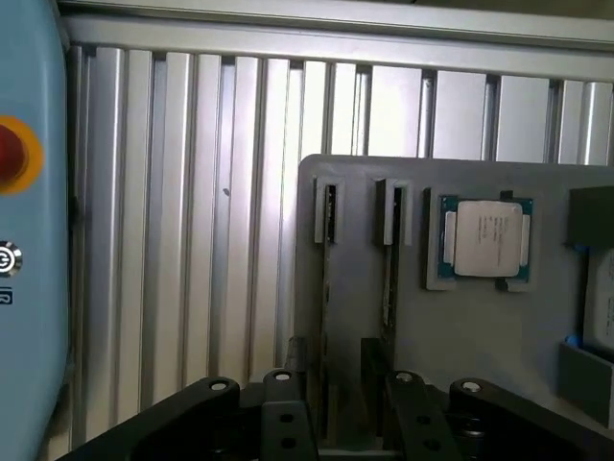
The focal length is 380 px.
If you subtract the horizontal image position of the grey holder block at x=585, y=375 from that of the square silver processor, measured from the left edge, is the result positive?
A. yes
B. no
B
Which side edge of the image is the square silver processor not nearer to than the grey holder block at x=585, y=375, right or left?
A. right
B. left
A
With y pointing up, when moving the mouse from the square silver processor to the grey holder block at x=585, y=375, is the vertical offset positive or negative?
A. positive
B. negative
B
